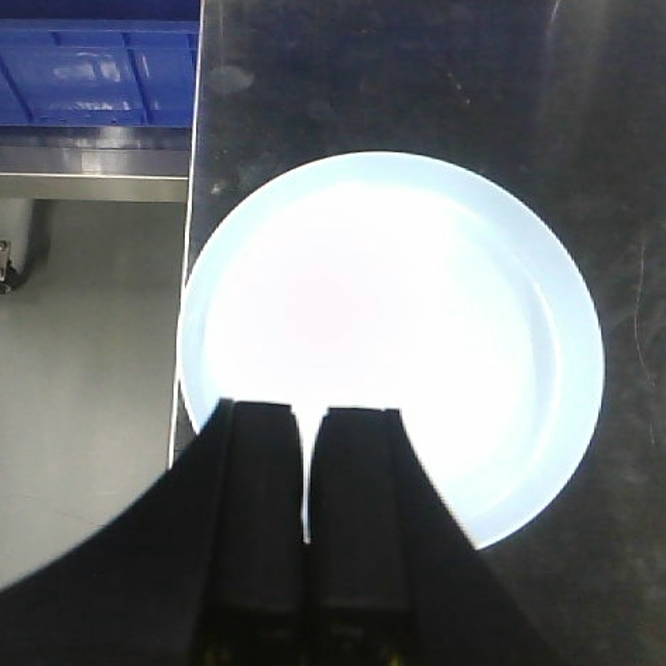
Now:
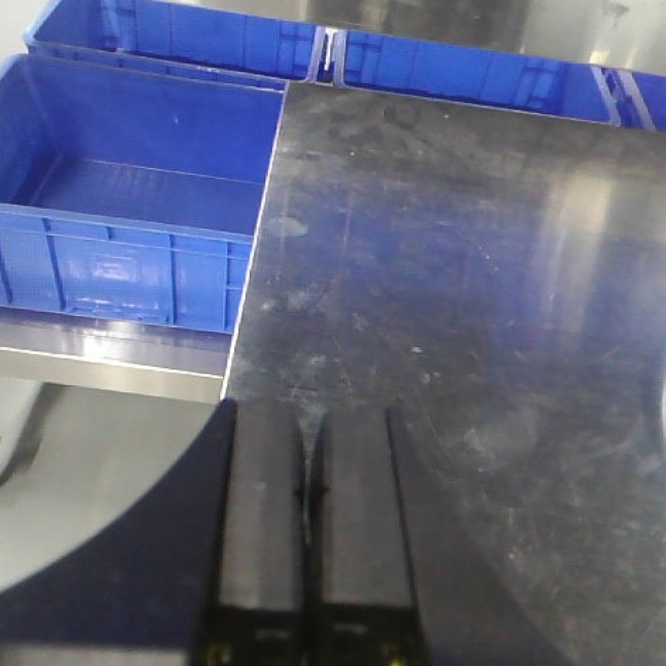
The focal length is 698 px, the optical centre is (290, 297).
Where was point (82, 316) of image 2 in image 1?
[53, 126]
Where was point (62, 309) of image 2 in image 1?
[31, 121]
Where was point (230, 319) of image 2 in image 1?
hidden
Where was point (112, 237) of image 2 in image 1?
[60, 42]
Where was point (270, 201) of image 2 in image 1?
[207, 45]
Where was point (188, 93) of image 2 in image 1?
out of view
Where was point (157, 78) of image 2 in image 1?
out of view
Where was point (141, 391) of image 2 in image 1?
[131, 199]
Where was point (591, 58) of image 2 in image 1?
out of view
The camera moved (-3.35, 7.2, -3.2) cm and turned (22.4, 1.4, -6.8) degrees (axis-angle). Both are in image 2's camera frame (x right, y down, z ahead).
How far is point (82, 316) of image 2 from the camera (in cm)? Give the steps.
Match in image 1: (53, 126)
Lens distortion: small
Without the rotation = (53, 126) rotated by (-22.4, -1.4, 6.8) degrees = (45, 375)
Disparity in y = 375 − 316 = 59 px
Pixels from centre = 375 − 297 = 78 px
Depth = (focal length × move down − pixels from centre × move ahead) / disparity = (698 × 7.2 − 78 × (-3.2)) / 59 = (5025.6 − (-249.6)) / 59 = 5275.2 / 59 = 89.4 cm
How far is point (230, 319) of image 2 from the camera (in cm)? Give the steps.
Match in image 1: hidden, so can't triangulate
Depth ≈ 86.0 cm
